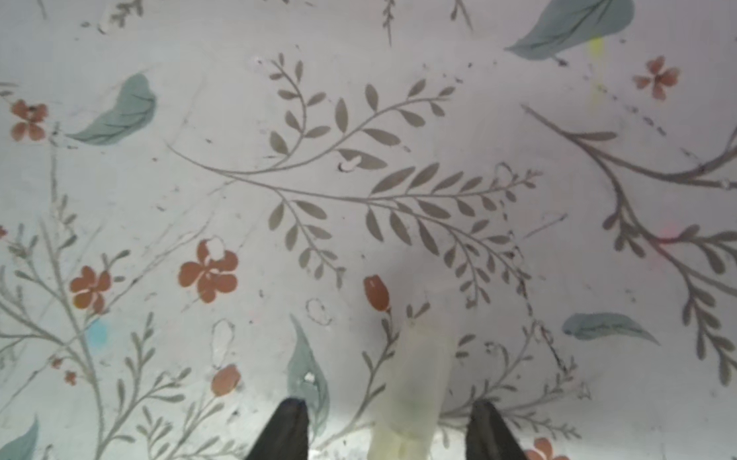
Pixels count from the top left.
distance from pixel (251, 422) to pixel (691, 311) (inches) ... 4.9
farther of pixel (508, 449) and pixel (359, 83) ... pixel (359, 83)
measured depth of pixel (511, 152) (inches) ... 4.6
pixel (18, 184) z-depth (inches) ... 5.3
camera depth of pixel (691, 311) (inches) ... 4.6
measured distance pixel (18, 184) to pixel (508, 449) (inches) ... 5.8
